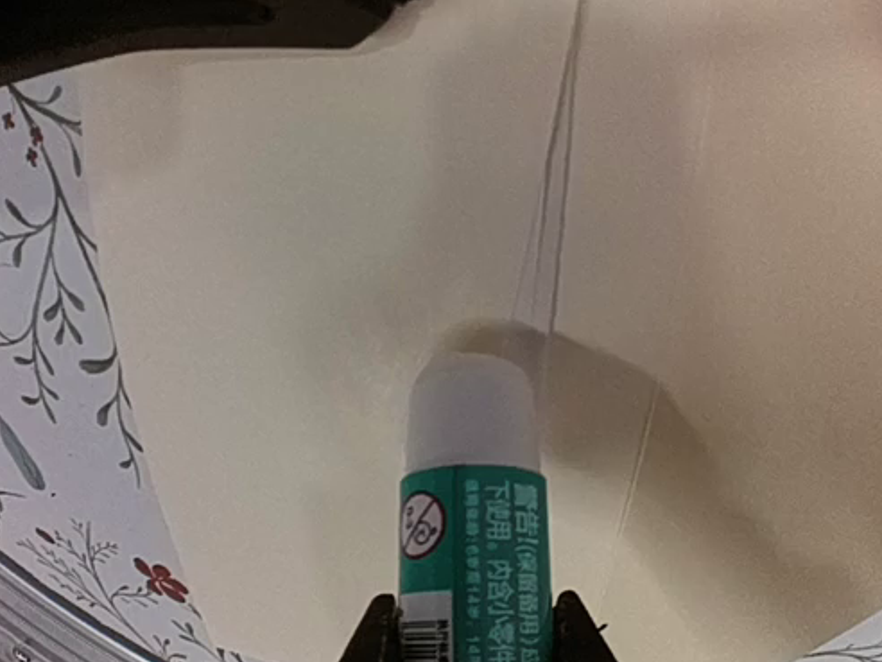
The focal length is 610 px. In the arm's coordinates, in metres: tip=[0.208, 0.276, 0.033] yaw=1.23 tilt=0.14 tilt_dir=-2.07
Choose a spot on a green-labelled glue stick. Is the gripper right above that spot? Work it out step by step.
Green-labelled glue stick: at (475, 630)
Going straight down, the gripper lands at: (495, 503)
Error right in the image ≈ 0.001 m
Error up in the image ≈ 0.016 m (measured in the arm's xy plane; from this camera angle, the point appears below the landing spot)
Image right, in the arm's axes = (cos(yaw), sin(yaw)) = (cos(1.23), sin(1.23)) = (0.334, 0.942)
Image up, in the arm's axes = (-sin(yaw), cos(yaw)) = (-0.942, 0.334)
Move = error right * image right + error up * image up = 0.001 * (0.334, 0.942) + 0.016 * (-0.942, 0.334) = (-0.015, 0.006) m
Target = tip + move = (0.208, 0.276) + (-0.015, 0.006) = (0.193, 0.282) m
Length of the move = sqrt((-0.015)^2 + 0.006^2) = 0.016 m
Lined up (within 0.02 m)? 0.016 < 0.02, so yes
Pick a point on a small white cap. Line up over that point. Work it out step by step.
Small white cap: at (472, 399)
Going straight down, the gripper lands at: (495, 503)
Error right in the image ≈ -0.003 m
Error up in the image ≈ 0.034 m
Image right, in the arm's axes = (cos(yaw), sin(yaw)) = (cos(1.23), sin(1.23)) = (0.334, 0.942)
Image up, in the arm's axes = (-sin(yaw), cos(yaw)) = (-0.942, 0.334)
Move = error right * image right + error up * image up = -0.003 * (0.334, 0.942) + 0.034 * (-0.942, 0.334) = (-0.033, 0.009) m
Target = tip + move = (0.208, 0.276) + (-0.033, 0.009) = (0.175, 0.285) m
Length of the move = sqrt((-0.033)^2 + 0.009^2) = 0.034 m
Lined up already (within 0.02 m)? 0.034 >= 0.02, so no
